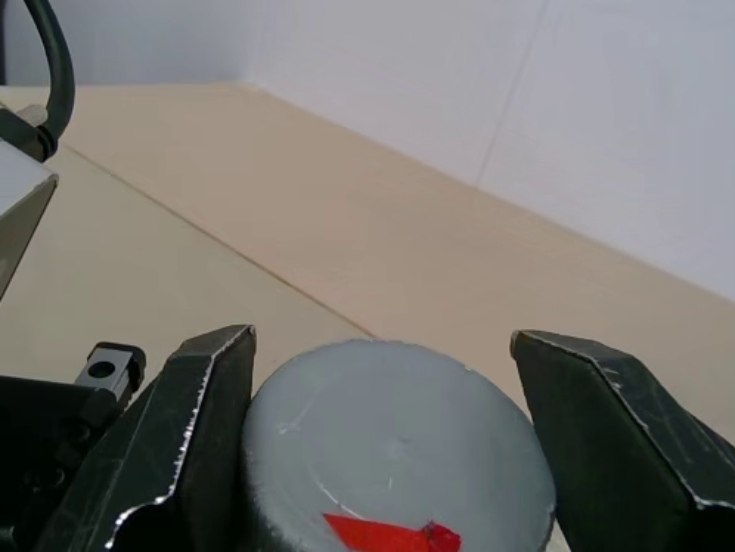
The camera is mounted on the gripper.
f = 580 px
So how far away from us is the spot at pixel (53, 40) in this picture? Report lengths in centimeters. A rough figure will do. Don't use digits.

thirteen centimetres

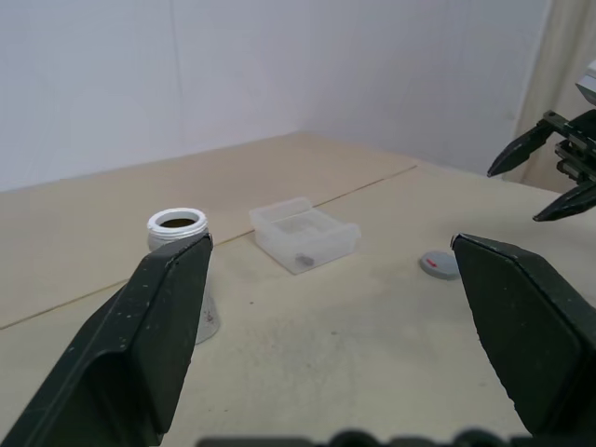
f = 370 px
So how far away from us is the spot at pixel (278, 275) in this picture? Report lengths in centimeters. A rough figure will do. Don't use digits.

forty centimetres

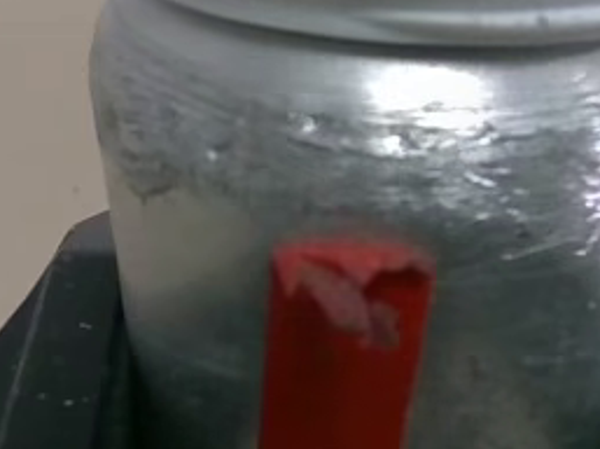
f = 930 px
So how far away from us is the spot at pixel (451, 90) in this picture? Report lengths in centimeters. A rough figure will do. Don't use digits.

six centimetres

